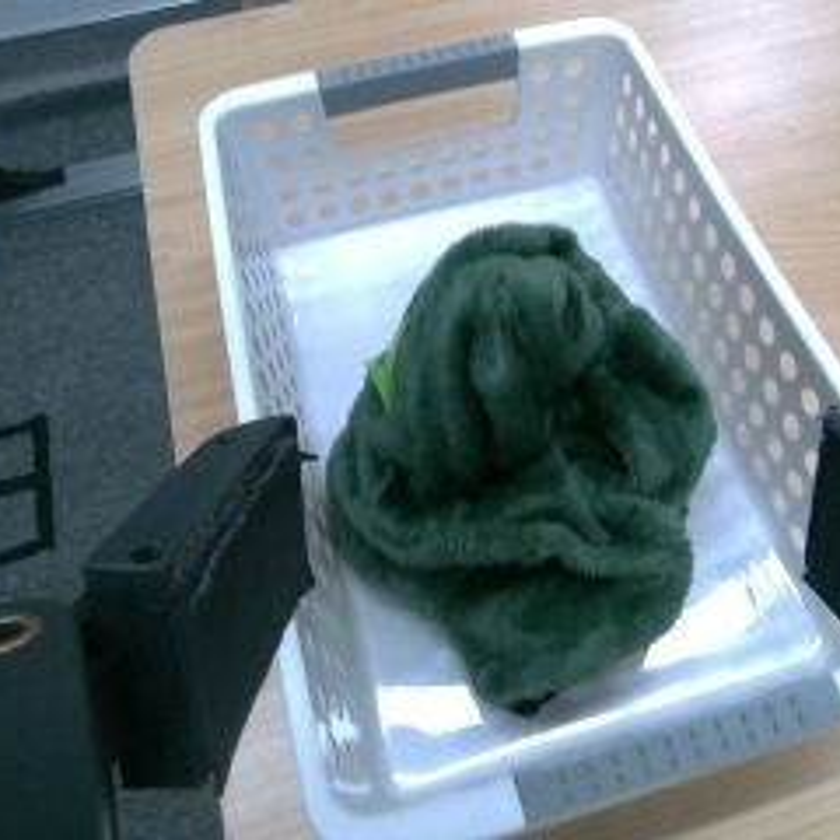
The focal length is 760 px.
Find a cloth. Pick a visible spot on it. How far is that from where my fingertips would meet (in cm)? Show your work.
Where the fingertips would meet: pixel (544, 470), depth: about 11.4 cm
Cloth: pixel (519, 456), depth: about 21.0 cm
Ahead = object depth - fingertip depth = 21.0 - 11.4 = 9.6 cm
Right of the fingertips: about 0.1 cm
Down from the fingertips: about 0.3 cm
Total distance = sqrt(ahead^2 + right^2 + down^2) = sqrt(9.6^2 + 0.1^2 + 0.3^2) = 9.6 cm
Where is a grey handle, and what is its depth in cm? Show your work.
Position in the image: (379, 82)
Edges: (324, 94), (516, 53)
Span in pixels = sqrt((516 - 324)^2 + (94 - 53)^2) = 196 px
True span: about 7.7 cm
Depth = focal length * true span / span in pixels = 760 * 7.7 / 196 = 29.9 cm
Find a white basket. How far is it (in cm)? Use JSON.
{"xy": [337, 222], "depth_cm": 34.2}
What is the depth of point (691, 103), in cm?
39.0
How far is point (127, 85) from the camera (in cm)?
131.4
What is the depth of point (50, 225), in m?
1.163
